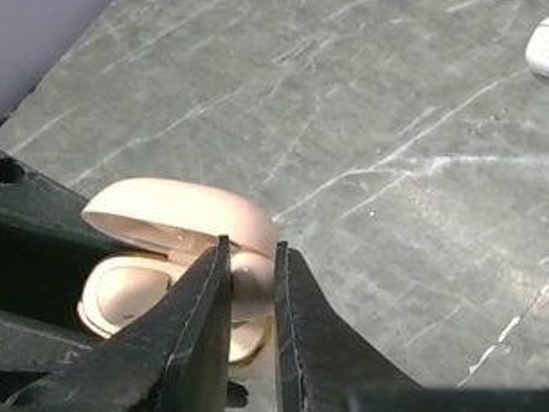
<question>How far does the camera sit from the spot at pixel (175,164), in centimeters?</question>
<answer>60.7 centimeters.</answer>
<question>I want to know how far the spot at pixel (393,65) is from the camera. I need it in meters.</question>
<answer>0.550 meters.</answer>
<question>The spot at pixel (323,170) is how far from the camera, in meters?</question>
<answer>0.543 meters.</answer>
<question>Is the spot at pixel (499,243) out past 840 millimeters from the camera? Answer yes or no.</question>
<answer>No.</answer>
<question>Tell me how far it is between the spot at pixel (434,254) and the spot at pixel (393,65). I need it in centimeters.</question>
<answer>15.8 centimeters.</answer>
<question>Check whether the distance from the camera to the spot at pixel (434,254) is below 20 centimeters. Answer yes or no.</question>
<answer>No.</answer>
